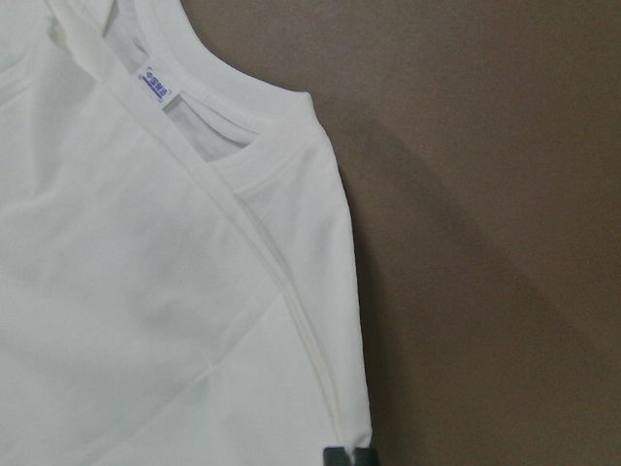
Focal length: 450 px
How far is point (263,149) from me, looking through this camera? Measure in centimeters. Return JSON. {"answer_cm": 24.3}
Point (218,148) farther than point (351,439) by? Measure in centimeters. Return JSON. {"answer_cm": 10.2}
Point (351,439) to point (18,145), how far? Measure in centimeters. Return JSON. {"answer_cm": 27.2}
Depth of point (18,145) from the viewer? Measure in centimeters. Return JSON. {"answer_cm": 28.5}
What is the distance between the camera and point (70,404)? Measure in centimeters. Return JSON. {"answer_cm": 24.7}
